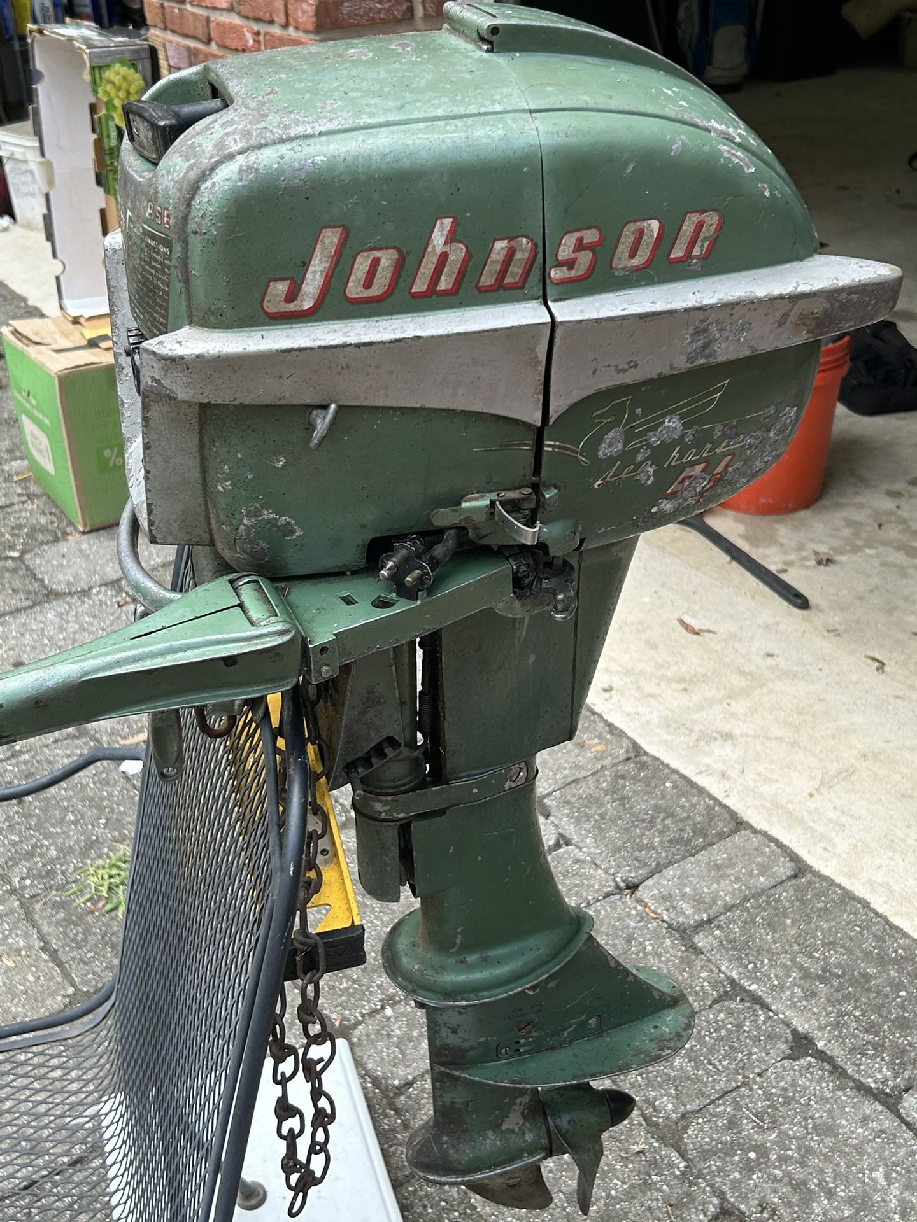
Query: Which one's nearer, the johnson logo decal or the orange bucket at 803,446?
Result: the johnson logo decal
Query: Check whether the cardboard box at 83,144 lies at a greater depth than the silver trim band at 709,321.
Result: yes
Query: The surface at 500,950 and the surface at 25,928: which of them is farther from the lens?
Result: the surface at 25,928
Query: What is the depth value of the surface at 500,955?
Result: 1.55 m
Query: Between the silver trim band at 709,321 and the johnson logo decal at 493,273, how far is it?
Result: 0.16 m
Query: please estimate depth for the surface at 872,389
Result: 3.12 m
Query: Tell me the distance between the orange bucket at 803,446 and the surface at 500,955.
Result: 1.38 m
